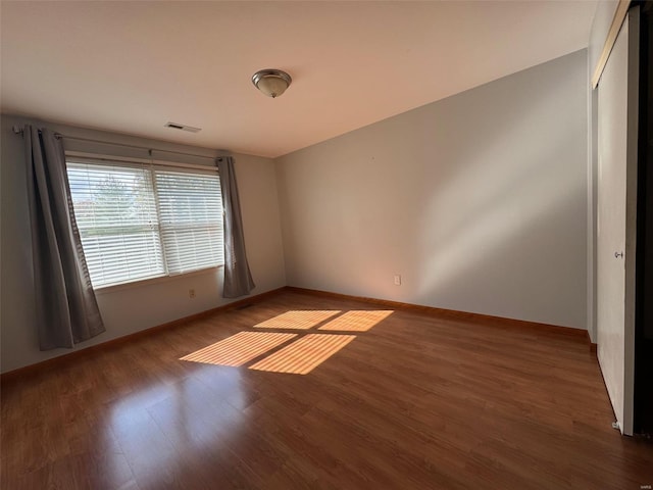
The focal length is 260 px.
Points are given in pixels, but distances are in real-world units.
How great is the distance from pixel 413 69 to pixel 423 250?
183 cm

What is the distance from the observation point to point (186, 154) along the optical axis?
3541 mm

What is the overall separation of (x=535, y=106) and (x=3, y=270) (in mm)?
4940

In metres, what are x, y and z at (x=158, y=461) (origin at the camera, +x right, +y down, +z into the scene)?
(-0.90, 1.16, 1.38)

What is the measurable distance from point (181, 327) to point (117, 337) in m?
0.64

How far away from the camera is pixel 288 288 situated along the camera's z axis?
15.7 ft

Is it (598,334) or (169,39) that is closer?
(169,39)

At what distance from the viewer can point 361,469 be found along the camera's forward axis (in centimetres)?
124

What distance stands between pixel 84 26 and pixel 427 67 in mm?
2293

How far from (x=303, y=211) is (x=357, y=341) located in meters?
2.45

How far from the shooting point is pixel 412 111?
2.96 m

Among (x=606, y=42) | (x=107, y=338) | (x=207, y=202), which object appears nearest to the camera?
(x=606, y=42)

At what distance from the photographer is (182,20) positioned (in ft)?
4.80

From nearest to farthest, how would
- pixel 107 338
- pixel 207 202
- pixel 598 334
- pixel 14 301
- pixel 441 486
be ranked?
1. pixel 441 486
2. pixel 598 334
3. pixel 14 301
4. pixel 107 338
5. pixel 207 202

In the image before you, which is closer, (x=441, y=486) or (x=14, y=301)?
(x=441, y=486)

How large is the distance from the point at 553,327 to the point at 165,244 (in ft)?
14.1

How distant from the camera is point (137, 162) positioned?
3105 mm

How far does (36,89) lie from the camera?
198cm

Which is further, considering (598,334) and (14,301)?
(14,301)

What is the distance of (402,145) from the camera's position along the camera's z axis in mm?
3090

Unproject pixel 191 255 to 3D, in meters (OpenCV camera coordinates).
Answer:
(-1.87, 0.15, 3.59)

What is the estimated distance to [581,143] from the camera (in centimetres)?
209

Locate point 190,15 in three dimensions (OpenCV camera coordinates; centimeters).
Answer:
(-75, -127, 143)
